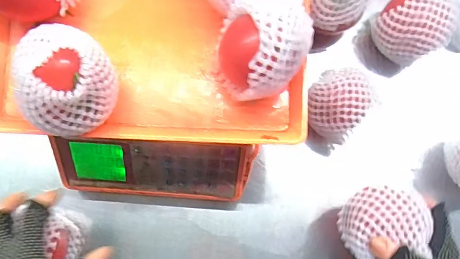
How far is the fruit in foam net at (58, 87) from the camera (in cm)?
30.9
